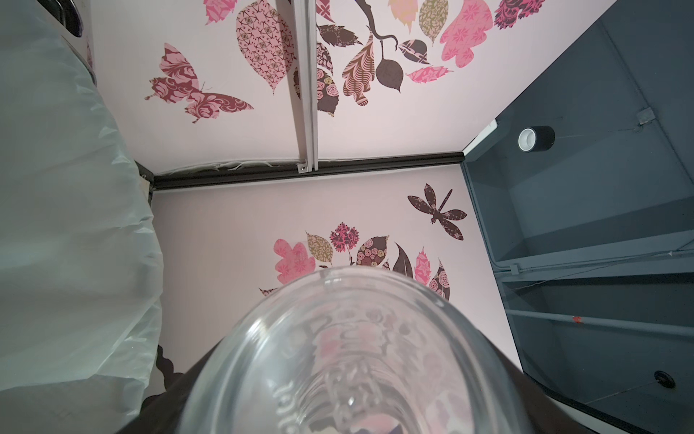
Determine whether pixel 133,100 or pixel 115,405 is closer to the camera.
That would be pixel 115,405.
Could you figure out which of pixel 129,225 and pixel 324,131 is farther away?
Pixel 324,131 sits farther back.
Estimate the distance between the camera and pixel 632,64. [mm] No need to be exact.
That's 1961mm.
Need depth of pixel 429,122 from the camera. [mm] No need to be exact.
I'd estimate 670mm.
